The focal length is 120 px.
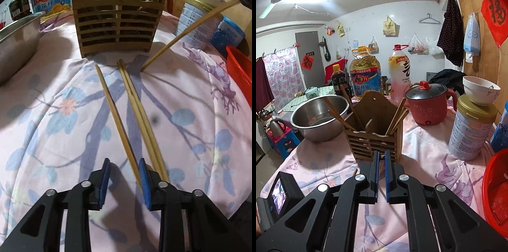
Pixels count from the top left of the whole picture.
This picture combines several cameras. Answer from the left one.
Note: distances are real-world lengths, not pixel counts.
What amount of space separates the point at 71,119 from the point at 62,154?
46 mm

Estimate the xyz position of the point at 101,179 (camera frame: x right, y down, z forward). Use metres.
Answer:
(-0.019, 0.040, 0.083)

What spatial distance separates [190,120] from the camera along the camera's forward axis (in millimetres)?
160

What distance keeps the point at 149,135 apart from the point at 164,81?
10.4 centimetres

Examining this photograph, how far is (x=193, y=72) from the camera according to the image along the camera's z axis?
21.1 centimetres

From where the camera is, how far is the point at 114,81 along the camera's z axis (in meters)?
0.172

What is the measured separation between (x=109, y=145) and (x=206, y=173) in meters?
0.141

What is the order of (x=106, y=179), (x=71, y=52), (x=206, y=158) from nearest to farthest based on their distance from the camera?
(x=106, y=179) → (x=206, y=158) → (x=71, y=52)

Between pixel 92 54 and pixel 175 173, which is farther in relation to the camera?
pixel 92 54

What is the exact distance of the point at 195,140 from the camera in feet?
0.488

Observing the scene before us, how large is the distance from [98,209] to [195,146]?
145mm

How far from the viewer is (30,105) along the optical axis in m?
0.142

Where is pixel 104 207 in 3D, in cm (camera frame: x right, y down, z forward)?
(-2.4, 8.9, 10.6)

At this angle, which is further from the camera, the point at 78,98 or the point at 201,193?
the point at 78,98

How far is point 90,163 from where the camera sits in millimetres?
124

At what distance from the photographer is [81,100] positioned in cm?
15.3

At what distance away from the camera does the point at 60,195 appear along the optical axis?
0.066 metres
